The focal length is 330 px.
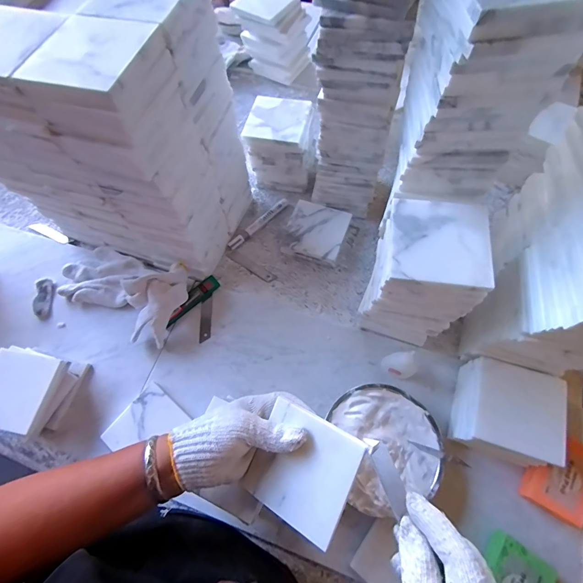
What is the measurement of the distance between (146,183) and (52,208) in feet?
0.906

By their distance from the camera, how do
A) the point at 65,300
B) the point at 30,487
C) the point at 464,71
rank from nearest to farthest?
1. the point at 464,71
2. the point at 30,487
3. the point at 65,300

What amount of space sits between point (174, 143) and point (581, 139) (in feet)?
1.383

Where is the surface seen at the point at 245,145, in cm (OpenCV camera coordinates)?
(-8.0, -25.2, 57.2)

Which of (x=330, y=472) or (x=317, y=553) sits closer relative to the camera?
(x=330, y=472)

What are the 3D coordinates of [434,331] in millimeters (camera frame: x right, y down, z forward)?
(186, 52, 431)

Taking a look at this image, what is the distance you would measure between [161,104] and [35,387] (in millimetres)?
407

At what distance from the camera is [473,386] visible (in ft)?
1.409

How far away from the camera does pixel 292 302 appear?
0.565 m

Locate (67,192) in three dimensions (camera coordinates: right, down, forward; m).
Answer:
(-0.309, -0.136, 0.456)

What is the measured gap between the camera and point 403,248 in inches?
13.67

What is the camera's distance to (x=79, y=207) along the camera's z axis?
491 mm

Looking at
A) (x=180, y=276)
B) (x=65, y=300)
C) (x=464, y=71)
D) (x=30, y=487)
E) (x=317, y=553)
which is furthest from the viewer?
(x=65, y=300)

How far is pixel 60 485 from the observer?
0.298 m

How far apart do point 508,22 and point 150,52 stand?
0.973ft

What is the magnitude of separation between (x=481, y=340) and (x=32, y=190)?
2.194 feet

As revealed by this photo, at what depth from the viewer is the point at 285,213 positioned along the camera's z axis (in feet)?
2.094

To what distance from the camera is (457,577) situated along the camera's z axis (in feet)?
0.718

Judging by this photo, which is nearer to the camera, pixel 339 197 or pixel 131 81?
pixel 131 81

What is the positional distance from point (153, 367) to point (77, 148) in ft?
1.049

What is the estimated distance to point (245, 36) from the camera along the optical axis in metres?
0.729

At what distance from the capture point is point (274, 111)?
1.891ft

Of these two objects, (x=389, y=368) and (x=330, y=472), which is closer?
(x=330, y=472)
